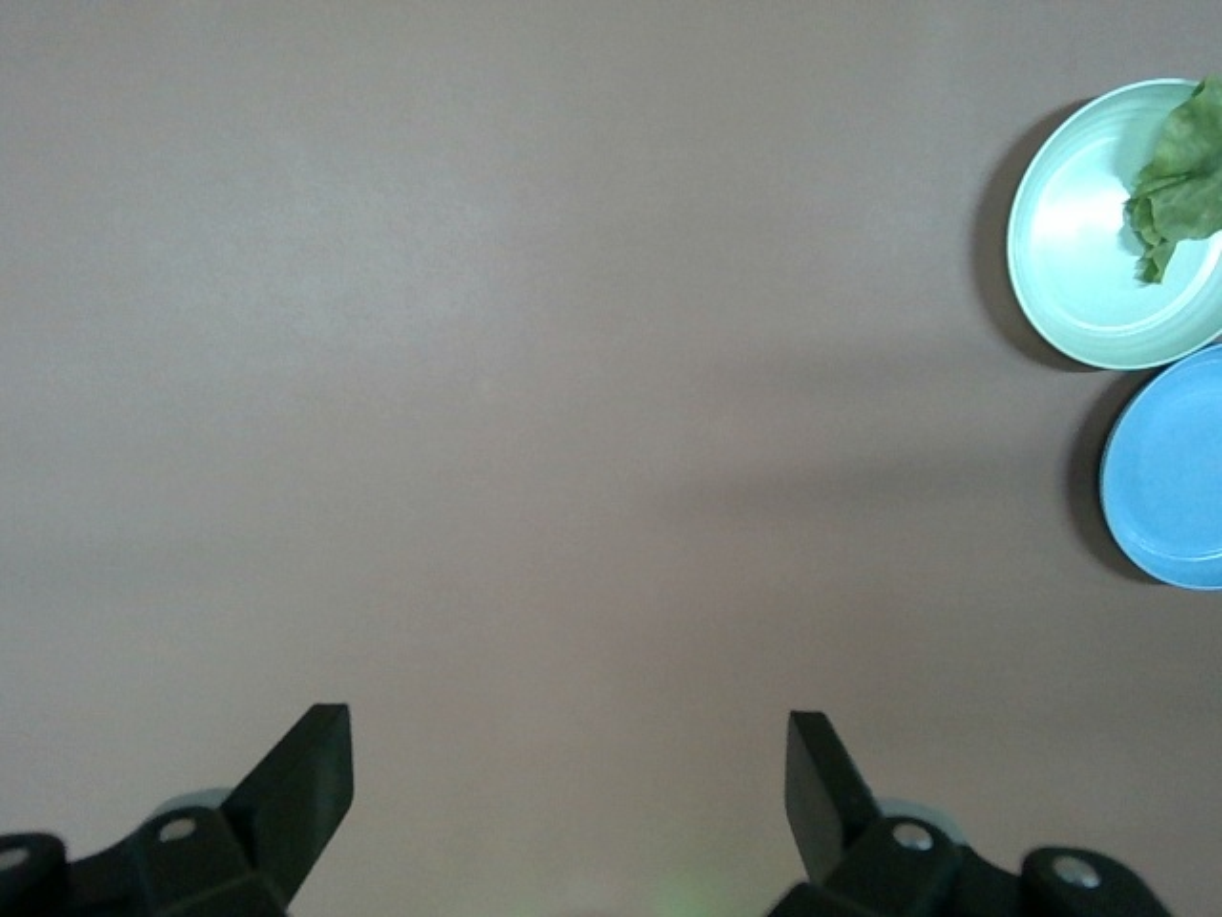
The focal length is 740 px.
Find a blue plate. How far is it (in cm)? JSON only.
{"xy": [1159, 478], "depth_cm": 58.0}
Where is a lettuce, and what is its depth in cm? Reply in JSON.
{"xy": [1173, 205], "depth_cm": 52.5}
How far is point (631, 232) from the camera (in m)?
0.544
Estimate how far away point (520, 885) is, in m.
0.659
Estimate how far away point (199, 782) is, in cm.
63.5
